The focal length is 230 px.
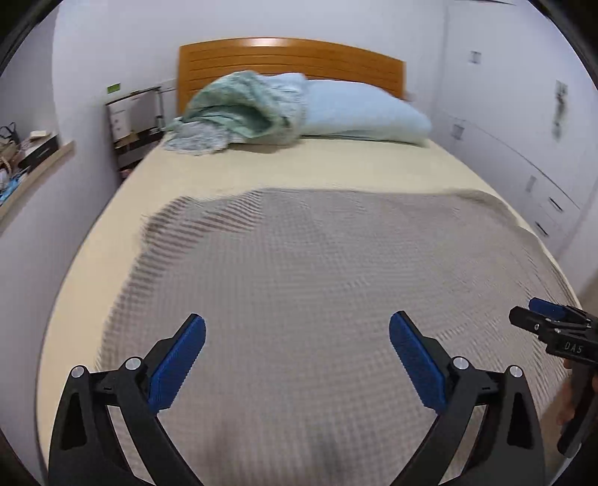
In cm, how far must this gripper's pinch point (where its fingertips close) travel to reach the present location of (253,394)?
18.2

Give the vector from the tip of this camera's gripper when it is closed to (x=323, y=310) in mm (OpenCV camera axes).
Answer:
(42, 53, 203)

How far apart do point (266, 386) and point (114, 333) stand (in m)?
0.242

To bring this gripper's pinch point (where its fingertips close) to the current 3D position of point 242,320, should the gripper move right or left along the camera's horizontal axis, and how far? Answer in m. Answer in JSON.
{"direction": "left", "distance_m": 0.076}

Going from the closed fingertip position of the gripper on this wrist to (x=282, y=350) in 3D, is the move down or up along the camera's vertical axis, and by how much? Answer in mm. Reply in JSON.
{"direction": "down", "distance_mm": 96}

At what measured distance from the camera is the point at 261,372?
25.9 cm

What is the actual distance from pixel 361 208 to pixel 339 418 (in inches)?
18.37

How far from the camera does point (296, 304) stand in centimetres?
33.9

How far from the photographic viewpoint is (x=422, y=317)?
331 mm

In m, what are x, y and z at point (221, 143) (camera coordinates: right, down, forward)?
(-0.270, -0.388, 0.740)

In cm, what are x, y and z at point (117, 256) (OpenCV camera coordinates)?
(-37.0, 1.1, 37.4)

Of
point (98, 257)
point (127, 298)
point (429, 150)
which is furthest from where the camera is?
point (429, 150)

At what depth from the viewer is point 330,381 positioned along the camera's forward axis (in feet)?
0.840

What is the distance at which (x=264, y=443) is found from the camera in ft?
0.633

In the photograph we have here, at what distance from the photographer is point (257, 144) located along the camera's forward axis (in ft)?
2.734

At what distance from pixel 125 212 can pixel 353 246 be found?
574 millimetres

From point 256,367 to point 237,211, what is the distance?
0.331 meters

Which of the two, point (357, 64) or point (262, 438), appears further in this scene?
point (357, 64)

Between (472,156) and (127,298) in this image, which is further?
(472,156)

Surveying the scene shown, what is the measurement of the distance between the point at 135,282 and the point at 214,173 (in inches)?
17.39

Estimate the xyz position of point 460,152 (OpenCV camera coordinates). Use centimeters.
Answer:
(136.4, -81.9, 142.1)

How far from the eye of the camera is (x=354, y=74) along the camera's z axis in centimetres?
127.9

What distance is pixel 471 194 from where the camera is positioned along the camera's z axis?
67.4cm

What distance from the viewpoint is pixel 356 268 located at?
40.1cm

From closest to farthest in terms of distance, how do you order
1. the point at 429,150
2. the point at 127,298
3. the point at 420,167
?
the point at 127,298
the point at 420,167
the point at 429,150

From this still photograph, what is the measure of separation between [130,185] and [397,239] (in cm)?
79.6
